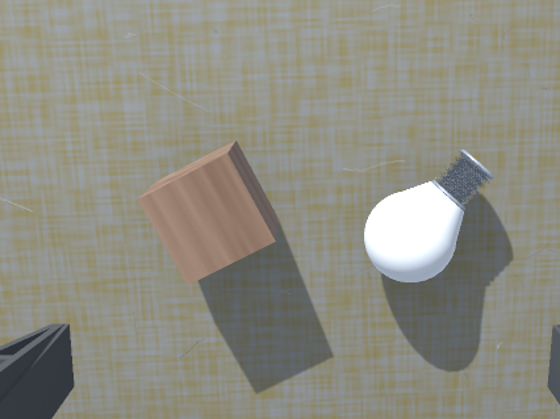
Work out which of the surface at (66, 273) and the block near (210, 213) is closer to the camera. The block near (210, 213)
Could you figure out which of the bulb near (422, 223) and the surface at (292, 376) is farther away? The surface at (292, 376)
What's the straight distance from the surface at (38, 58) over to the bulb near (422, 223), in inches? A rough figure will do. Spell it out. Six inches
the camera and the surface at (38, 58) more than 6.3 inches apart? Yes or no? Yes
